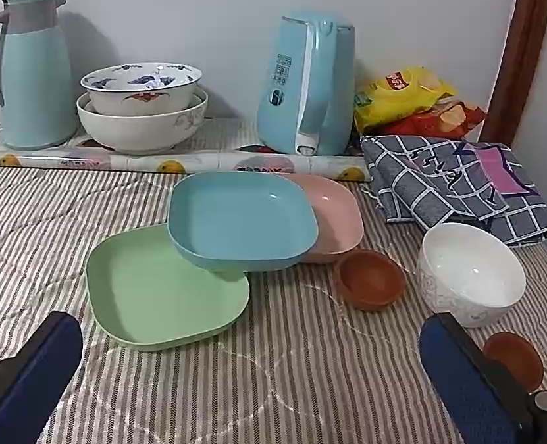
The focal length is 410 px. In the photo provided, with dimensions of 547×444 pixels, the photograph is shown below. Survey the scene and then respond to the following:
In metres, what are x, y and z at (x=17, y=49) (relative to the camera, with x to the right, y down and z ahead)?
(-0.358, -0.240, 0.446)

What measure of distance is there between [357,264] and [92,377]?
0.27m

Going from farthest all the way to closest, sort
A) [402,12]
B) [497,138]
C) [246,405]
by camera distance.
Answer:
[497,138]
[402,12]
[246,405]

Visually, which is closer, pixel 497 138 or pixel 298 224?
pixel 298 224

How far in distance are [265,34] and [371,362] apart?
52.4cm

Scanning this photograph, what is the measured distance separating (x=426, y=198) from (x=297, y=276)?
17.8 cm

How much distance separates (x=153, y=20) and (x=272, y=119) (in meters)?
0.26

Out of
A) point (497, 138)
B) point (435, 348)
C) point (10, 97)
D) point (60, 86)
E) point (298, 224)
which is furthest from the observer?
point (497, 138)

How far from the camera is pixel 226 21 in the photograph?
23.42 inches

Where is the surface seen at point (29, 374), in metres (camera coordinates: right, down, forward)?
(-0.054, 0.035, 0.074)

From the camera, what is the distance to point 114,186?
0.50m

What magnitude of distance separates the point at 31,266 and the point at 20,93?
28.0 centimetres

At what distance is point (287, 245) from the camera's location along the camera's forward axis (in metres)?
0.38

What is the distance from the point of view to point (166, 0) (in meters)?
0.56

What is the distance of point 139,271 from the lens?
1.248 ft

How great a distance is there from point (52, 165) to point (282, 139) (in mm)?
330

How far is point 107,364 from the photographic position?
1.001 feet

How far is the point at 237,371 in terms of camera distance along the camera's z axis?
318mm

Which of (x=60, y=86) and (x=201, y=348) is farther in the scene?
(x=60, y=86)

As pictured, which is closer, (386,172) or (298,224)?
(298,224)

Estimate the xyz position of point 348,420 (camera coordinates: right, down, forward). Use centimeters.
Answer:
(6.1, 15.8, 29.1)

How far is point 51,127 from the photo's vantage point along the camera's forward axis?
53.5 cm

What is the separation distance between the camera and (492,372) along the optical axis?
7.8cm
